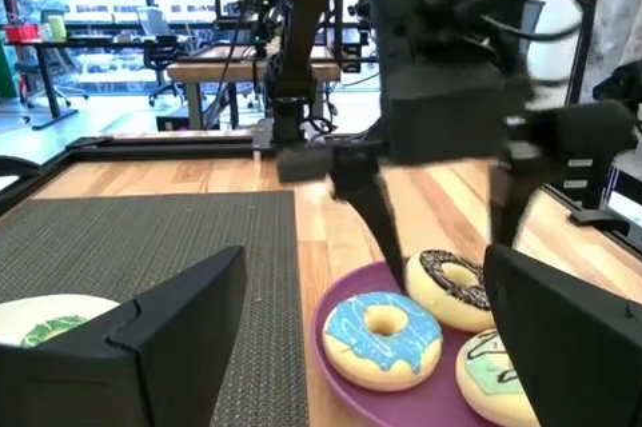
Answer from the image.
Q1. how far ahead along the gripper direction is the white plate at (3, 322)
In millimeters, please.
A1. It's 174 mm.

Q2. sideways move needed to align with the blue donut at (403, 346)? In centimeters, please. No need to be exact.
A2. From here, 4 cm right.

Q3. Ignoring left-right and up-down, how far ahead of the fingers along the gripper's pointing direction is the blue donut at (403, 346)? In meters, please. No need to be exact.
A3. About 0.13 m, forward only.

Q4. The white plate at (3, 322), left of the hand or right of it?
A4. Left, no doubt.

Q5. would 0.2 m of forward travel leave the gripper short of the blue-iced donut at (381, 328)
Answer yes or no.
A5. no

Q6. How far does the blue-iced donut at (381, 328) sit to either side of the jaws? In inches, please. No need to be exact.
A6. 1 in right.

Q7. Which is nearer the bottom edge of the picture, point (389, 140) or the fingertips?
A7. The fingertips are nearer the bottom of the picture than point (389, 140).

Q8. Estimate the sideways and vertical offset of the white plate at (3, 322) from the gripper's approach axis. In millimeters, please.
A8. It's 258 mm left and 147 mm down.

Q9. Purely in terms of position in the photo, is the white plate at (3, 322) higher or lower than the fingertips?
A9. In the photo, the white plate at (3, 322) appears lower than the fingertips.

